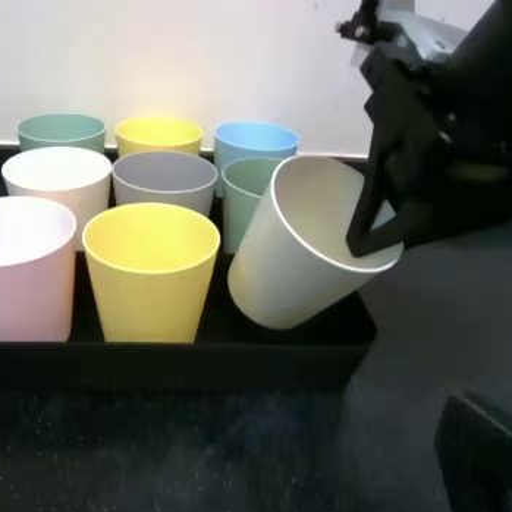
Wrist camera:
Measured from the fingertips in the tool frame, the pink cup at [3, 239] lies 12 cm left, 4 cm down and 19 cm forward.
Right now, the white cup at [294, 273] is 15 cm from the gripper tips.
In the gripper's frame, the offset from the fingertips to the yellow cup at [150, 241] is 4 cm left, 4 cm down and 20 cm forward.
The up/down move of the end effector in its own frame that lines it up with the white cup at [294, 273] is 3 cm down.
